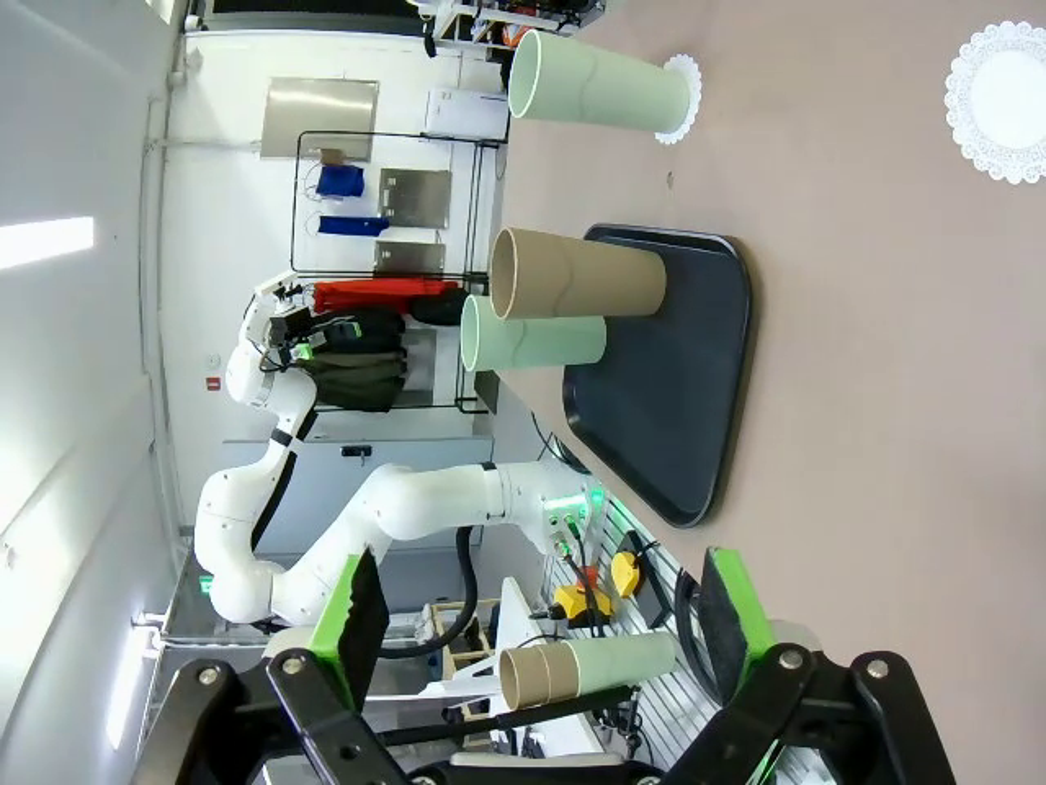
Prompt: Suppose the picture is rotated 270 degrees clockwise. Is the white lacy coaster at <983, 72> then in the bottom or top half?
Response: Top

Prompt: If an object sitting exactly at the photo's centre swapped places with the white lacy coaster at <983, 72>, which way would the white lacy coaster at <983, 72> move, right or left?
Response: Left

